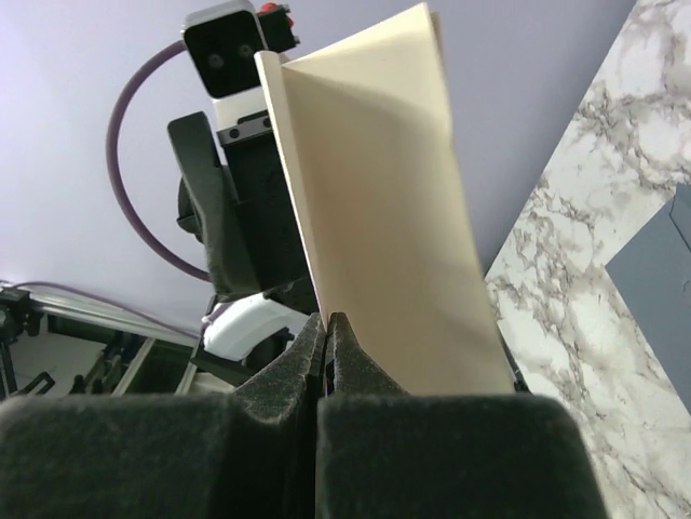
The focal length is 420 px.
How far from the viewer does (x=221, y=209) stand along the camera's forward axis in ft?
0.598

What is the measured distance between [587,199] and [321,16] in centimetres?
47.0

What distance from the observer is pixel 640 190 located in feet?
1.605

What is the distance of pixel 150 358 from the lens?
2725 millimetres

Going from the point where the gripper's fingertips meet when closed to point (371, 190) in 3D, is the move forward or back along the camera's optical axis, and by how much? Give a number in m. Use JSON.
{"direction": "forward", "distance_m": 0.024}

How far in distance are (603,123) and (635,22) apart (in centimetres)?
14.2

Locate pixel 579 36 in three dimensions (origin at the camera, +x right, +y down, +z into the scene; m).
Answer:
(0.354, -0.347, 0.642)

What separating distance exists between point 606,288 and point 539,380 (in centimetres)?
15.8

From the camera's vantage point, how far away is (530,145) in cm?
72.7

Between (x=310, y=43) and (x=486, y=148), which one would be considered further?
(x=486, y=148)

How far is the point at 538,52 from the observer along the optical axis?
0.654m

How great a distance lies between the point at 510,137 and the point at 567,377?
1.335 feet

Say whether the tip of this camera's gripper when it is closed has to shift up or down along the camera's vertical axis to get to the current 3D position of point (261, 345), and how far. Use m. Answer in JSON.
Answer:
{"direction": "down", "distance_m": 0.089}

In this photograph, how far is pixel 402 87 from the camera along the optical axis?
161 mm

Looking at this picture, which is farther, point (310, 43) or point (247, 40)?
point (310, 43)

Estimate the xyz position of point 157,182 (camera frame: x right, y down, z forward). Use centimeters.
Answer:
(-33.4, -14.0, 73.2)

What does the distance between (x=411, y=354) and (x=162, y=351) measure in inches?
116.18

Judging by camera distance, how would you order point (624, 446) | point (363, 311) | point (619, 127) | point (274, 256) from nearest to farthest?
point (363, 311), point (274, 256), point (624, 446), point (619, 127)

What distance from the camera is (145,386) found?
2.581m

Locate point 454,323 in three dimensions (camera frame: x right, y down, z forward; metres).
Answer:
(0.046, 0.027, 0.184)

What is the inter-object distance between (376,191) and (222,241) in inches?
2.55

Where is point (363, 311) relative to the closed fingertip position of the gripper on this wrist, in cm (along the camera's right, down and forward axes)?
(1.2, 0.1, 2.8)

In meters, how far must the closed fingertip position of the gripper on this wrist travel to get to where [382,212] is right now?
0.052

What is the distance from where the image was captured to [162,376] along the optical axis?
2.674 m

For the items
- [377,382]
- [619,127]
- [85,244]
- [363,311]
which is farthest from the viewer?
[85,244]

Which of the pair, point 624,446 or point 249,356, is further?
point 249,356

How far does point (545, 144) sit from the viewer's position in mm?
725
